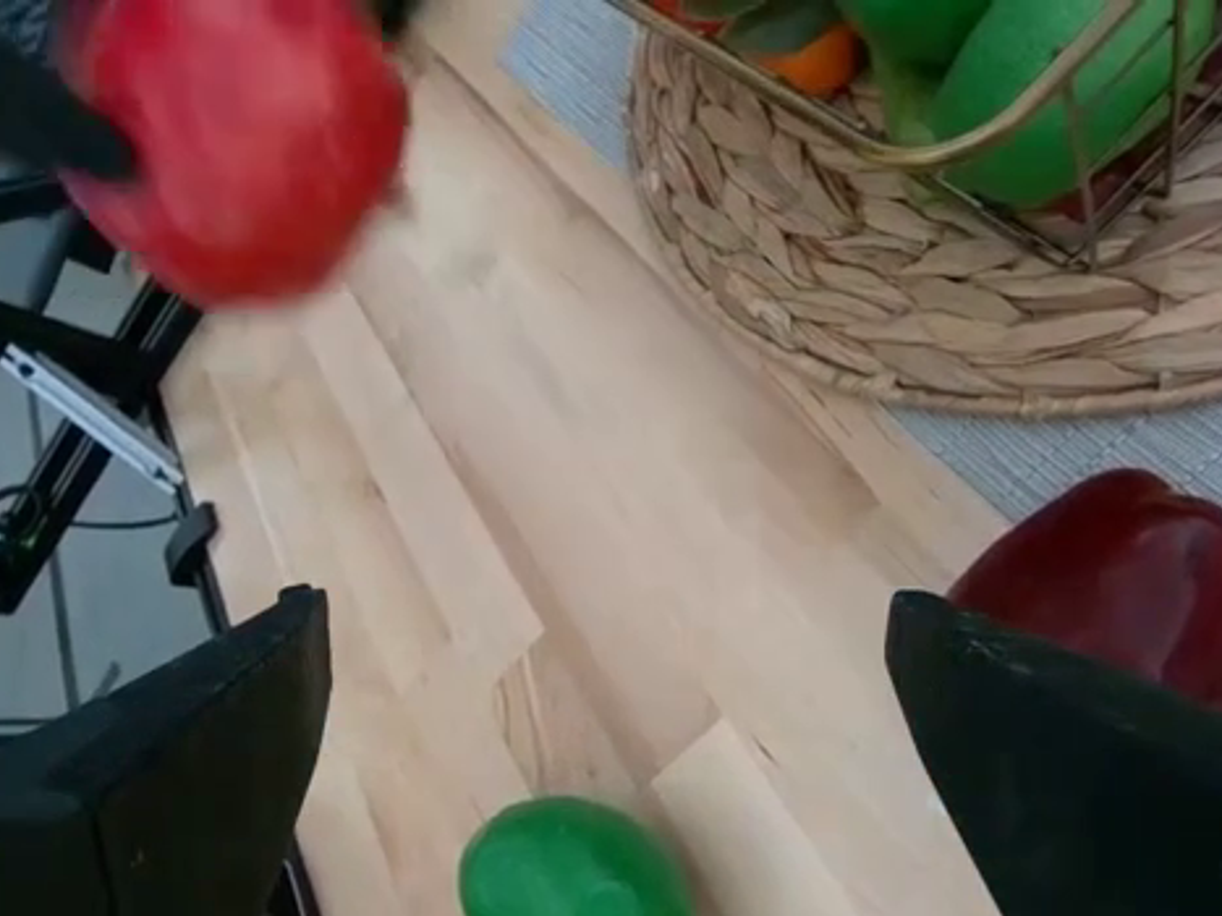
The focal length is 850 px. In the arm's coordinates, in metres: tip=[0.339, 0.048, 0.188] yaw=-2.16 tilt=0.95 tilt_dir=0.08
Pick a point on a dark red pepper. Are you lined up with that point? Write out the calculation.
Dark red pepper: at (1129, 574)
Where the gripper would land if lowered vertically: (1016, 706)
Gap right in the image ~ 0.040 m
Gap up in the image ~ 0.024 m
Image right, in the arm's axes = (cos(yaw), sin(yaw)) = (cos(-2.16), sin(-2.16)) = (-0.556, -0.831)
Image up, in the arm's axes = (-sin(yaw), cos(yaw)) = (0.831, -0.556)
Move = gap right * image right + gap up * image up = 0.040 * (-0.556, -0.831) + 0.024 * (0.831, -0.556) = (-0.002, -0.047) m
New position = tip + move = (0.339, 0.048) + (-0.002, -0.047) = (0.337, 0.001) m
Length of the move = sqrt((-0.002)**2 + (-0.047)**2) = 0.047 m
Lined up (within 0.02 m)? 0.047 >= 0.02, so no
